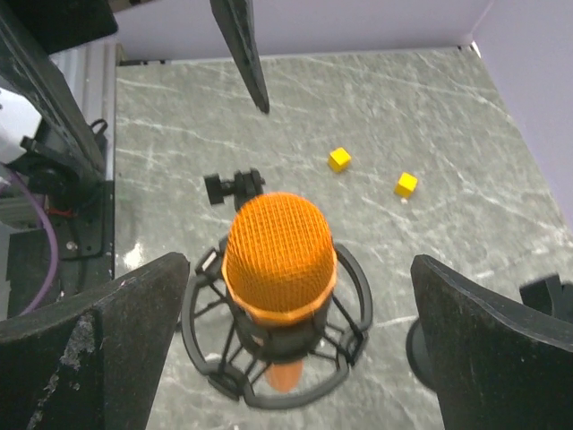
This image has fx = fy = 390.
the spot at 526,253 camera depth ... 23.0 in.
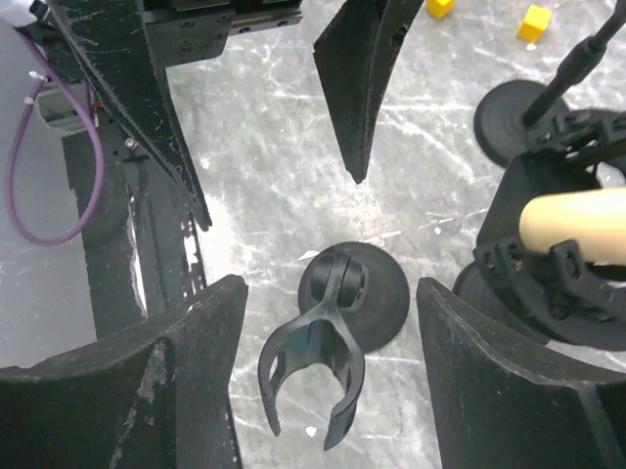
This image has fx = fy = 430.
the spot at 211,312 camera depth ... 4.6 in.
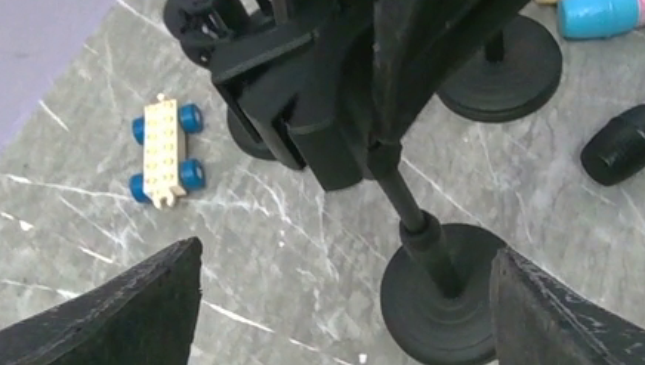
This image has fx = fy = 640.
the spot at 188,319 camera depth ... 5.6 in.
